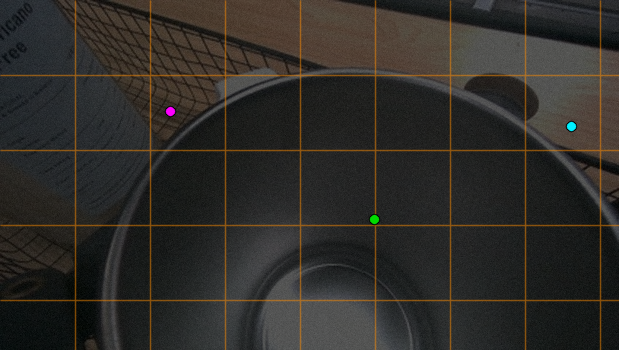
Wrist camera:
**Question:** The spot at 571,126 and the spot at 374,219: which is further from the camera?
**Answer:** The spot at 571,126 sits farther back.

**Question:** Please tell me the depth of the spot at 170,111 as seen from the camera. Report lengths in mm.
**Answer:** 246 millimeters or so.

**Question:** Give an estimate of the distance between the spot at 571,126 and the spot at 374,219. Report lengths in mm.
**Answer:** Somewhere around 188 millimeters.

